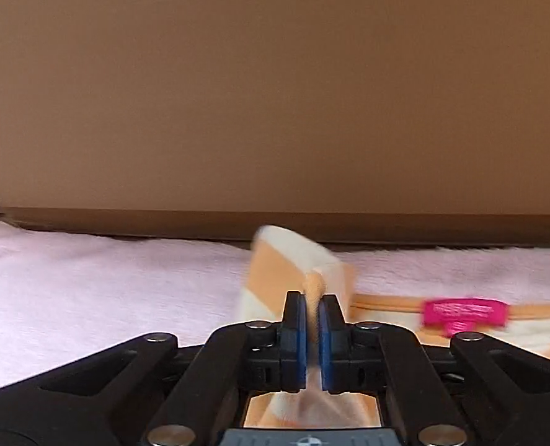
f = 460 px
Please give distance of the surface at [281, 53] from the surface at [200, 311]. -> 0.142 meters
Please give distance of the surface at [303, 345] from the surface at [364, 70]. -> 0.130 meters
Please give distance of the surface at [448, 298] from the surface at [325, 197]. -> 0.088 meters
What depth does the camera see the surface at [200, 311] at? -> 0.249 meters
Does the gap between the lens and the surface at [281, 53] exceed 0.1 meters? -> yep
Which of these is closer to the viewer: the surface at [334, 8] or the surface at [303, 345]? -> the surface at [303, 345]
